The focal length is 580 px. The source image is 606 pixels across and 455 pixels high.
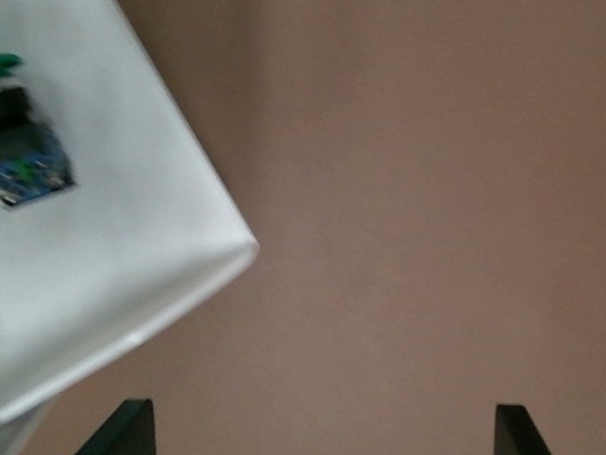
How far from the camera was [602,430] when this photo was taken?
493 millimetres

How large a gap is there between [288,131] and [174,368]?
19.6 centimetres

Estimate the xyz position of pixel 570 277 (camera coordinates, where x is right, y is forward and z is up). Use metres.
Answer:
(0.227, 0.472, -0.042)

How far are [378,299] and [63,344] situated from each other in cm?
22.5

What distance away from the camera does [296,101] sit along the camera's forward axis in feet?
1.41

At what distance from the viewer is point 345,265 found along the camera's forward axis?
17.78 inches

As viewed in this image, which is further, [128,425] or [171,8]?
[171,8]

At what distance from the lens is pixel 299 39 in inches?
16.74

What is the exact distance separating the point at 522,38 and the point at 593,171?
0.415 ft

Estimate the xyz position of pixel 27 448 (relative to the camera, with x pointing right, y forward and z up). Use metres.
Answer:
(-0.197, 0.448, -0.159)

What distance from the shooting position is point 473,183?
1.485 ft

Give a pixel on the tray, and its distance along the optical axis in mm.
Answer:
(80, 295), 414 mm

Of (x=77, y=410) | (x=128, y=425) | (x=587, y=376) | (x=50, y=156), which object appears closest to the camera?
(x=128, y=425)

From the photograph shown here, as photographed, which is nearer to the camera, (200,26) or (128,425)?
(128,425)

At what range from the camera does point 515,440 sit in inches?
4.93

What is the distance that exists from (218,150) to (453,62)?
0.632 ft

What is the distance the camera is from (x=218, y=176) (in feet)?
1.41

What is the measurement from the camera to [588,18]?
0.45 metres
